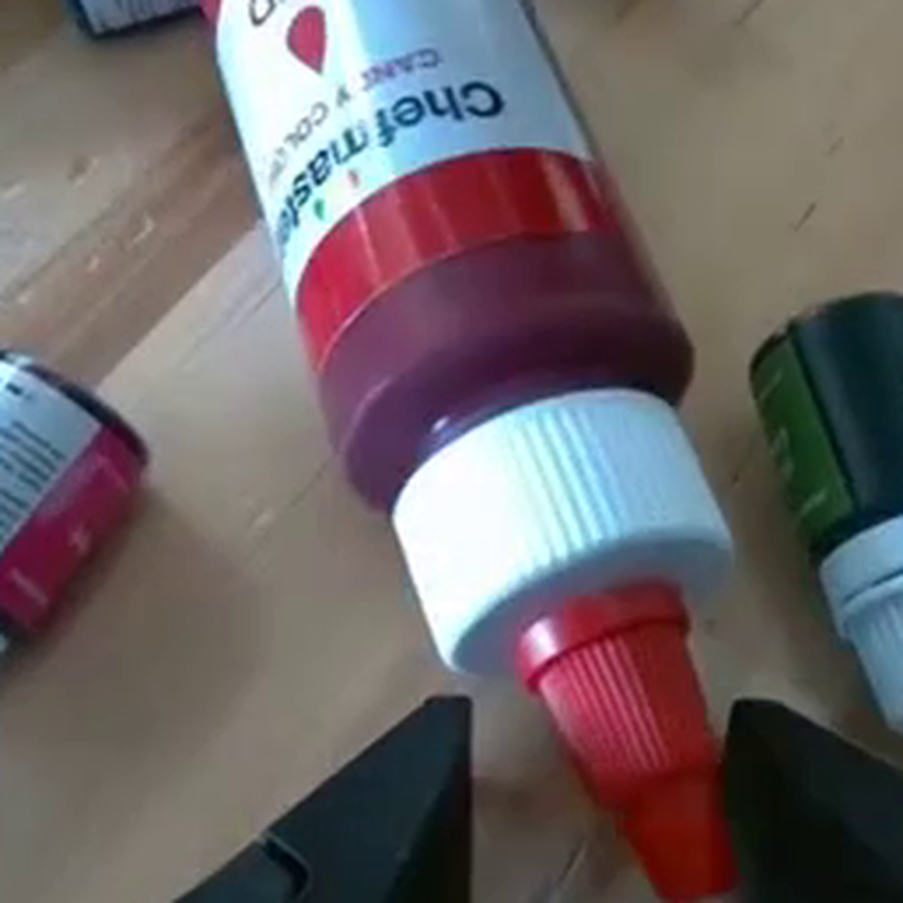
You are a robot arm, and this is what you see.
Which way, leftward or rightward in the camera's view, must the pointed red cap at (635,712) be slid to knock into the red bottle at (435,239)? leftward
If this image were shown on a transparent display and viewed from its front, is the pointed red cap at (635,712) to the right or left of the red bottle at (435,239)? right
